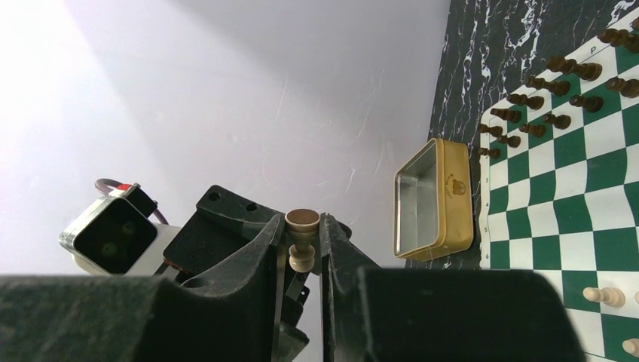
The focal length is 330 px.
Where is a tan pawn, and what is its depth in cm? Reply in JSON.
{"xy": [302, 218], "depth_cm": 14.2}
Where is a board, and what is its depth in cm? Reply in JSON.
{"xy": [560, 182], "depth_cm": 35.2}
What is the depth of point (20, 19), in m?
0.641
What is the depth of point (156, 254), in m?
0.230
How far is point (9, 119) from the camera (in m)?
0.644
